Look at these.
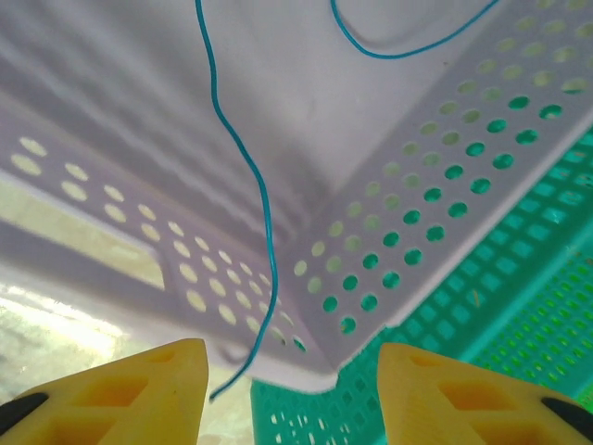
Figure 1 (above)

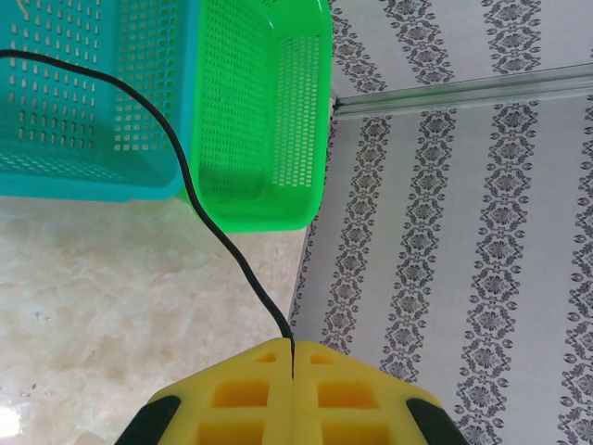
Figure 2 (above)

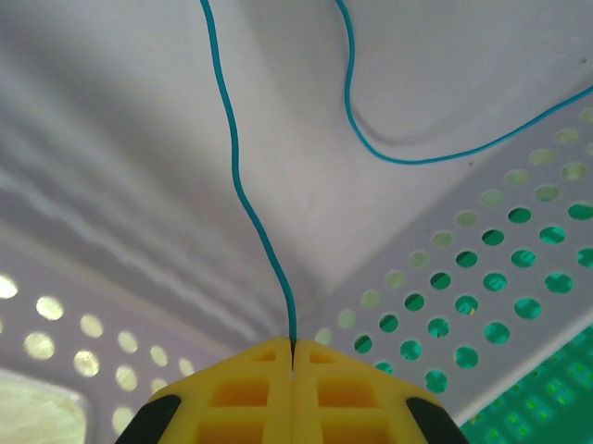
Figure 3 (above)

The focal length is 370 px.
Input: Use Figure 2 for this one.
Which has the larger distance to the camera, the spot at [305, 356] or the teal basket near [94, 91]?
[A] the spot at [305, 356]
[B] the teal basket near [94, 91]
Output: [B]
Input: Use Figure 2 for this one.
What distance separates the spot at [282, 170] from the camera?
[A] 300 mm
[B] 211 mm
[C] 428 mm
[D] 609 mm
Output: [D]
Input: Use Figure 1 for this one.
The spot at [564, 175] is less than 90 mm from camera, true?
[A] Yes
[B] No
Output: [B]
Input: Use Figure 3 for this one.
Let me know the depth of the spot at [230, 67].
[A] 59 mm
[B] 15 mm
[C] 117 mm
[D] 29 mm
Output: [C]
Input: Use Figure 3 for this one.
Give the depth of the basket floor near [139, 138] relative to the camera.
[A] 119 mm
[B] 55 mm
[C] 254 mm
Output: [A]
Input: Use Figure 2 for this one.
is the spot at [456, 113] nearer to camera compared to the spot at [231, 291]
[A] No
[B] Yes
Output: [A]
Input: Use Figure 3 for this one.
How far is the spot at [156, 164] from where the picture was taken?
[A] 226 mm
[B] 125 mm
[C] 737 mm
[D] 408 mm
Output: [B]
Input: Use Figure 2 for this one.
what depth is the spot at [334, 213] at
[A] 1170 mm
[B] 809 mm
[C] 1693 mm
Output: [B]
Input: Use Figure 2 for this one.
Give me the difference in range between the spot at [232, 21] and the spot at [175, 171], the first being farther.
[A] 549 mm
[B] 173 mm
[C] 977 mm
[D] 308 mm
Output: [B]
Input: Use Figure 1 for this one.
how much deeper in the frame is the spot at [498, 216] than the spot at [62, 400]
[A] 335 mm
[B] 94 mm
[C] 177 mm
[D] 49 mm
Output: [B]
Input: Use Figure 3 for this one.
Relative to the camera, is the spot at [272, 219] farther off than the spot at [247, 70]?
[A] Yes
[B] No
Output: [A]
